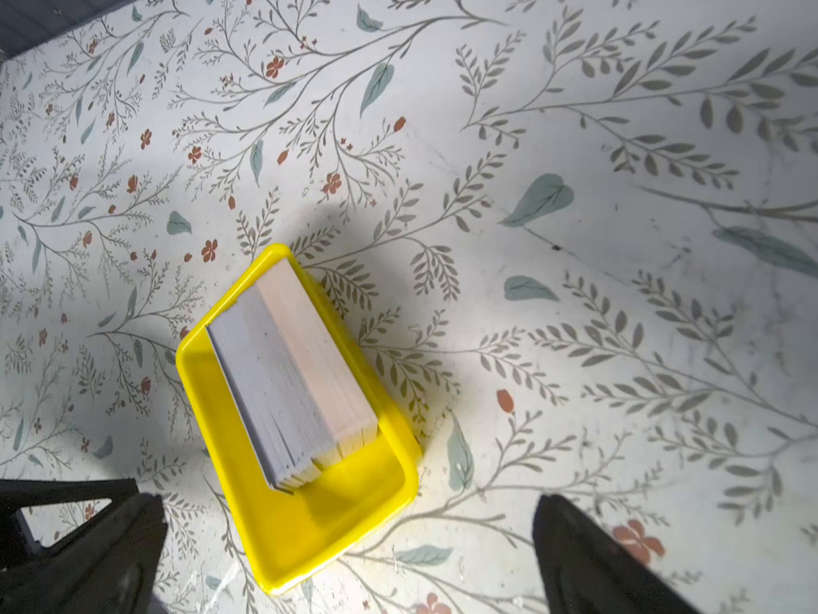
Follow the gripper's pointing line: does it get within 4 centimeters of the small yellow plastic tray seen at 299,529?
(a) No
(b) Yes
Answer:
(a) No
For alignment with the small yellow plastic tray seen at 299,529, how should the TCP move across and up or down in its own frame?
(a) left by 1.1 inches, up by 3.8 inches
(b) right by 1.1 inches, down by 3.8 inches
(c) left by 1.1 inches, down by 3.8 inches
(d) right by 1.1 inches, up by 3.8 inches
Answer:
(c) left by 1.1 inches, down by 3.8 inches
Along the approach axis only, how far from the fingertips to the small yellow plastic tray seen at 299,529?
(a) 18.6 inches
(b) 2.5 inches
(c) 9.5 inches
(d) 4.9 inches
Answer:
(b) 2.5 inches
